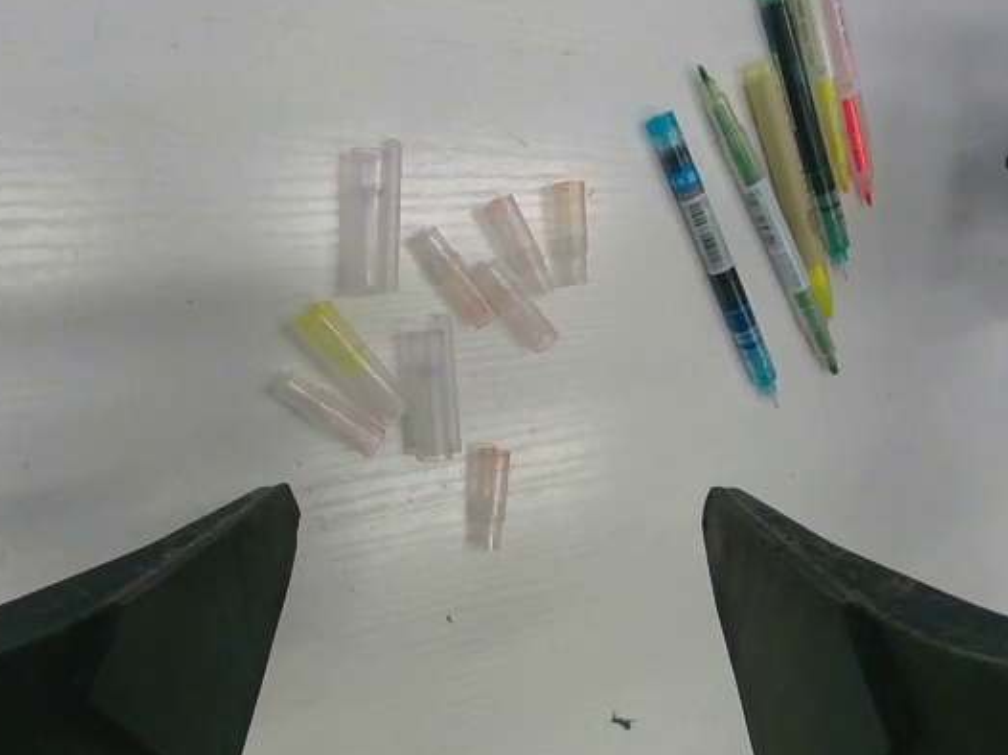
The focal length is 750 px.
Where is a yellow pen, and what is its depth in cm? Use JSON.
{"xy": [763, 91], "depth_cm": 27.0}
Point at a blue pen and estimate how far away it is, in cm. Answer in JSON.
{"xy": [665, 135], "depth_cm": 25.3}
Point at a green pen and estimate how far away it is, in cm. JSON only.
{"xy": [756, 186], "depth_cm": 27.5}
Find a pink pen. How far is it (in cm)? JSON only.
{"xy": [840, 73], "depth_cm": 28.7}
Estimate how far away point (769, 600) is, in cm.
11.1
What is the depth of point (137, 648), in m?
0.089
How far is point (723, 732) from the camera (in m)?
0.320
